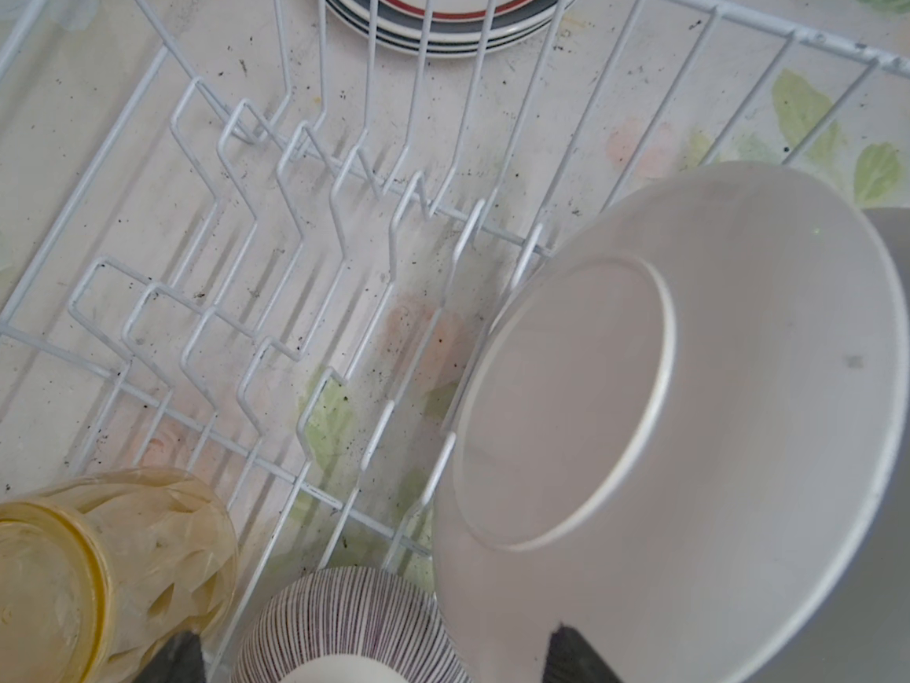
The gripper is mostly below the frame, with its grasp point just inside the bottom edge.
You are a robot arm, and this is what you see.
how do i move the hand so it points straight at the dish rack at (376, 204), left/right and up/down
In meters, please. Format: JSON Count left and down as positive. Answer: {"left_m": -0.004, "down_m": -0.029}
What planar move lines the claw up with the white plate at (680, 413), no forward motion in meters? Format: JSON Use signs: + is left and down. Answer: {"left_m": -0.075, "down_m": -0.019}
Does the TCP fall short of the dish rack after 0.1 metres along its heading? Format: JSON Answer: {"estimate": true}
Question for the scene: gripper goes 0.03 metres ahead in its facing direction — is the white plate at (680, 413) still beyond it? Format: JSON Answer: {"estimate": true}
